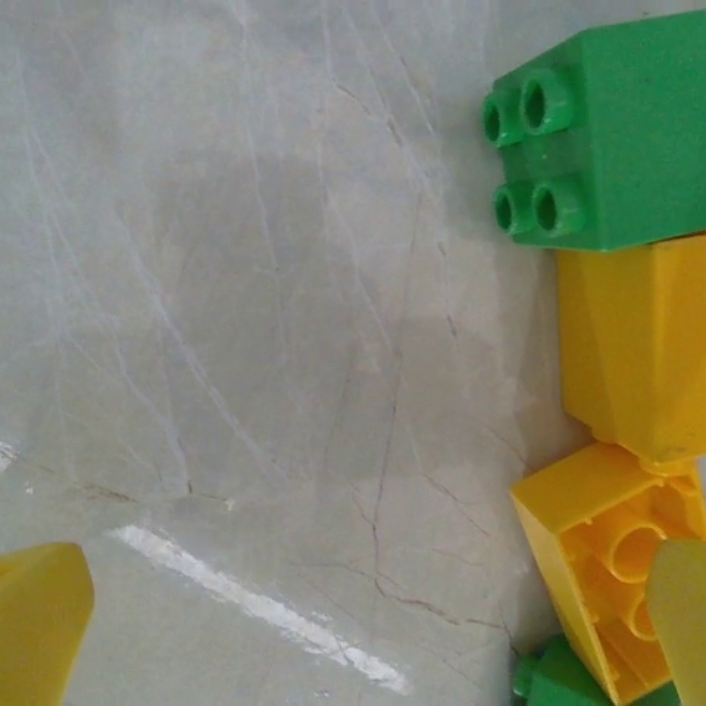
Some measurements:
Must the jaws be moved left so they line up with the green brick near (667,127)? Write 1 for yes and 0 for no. 0
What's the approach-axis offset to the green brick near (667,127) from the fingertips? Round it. Roughly 2 cm ahead of the tips.
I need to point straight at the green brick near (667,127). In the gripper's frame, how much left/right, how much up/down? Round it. It's 4 cm to the right and 7 cm up.
